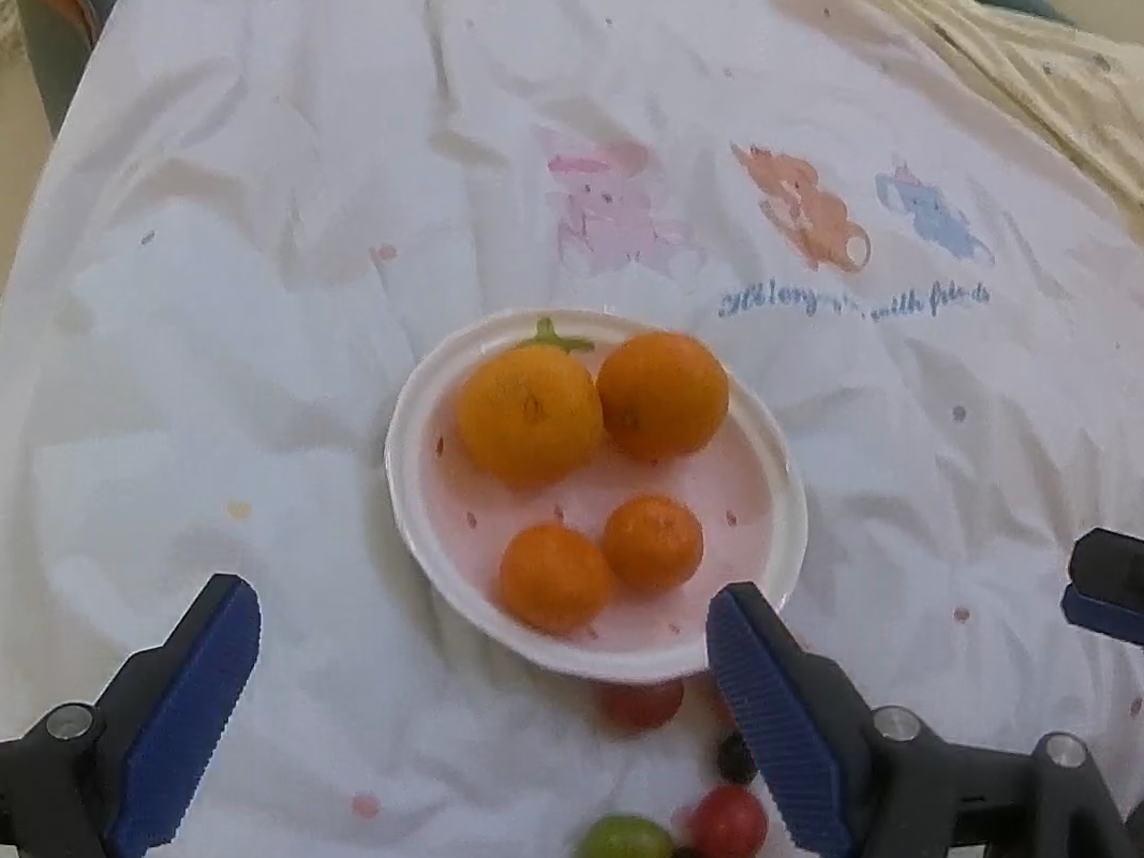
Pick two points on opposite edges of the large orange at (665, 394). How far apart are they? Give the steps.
Real size ≈ 5.8 cm
Endpoints: (654, 332), (676, 456)
Size in pixels = √((676 - 654)² + (456 - 332)²) = 126 px
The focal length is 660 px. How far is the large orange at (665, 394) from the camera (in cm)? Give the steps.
Distance = focal length · real size / size in pixels = 660 · 5.8 / 126 = 30.4 cm
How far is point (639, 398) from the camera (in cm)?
28.9
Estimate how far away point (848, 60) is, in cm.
64.4
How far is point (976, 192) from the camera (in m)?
0.504
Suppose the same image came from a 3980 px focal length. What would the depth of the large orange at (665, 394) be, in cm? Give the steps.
Distance = focal length · real size / size in pixels = 3980 · 5.8 / 126 = 183.2 cm
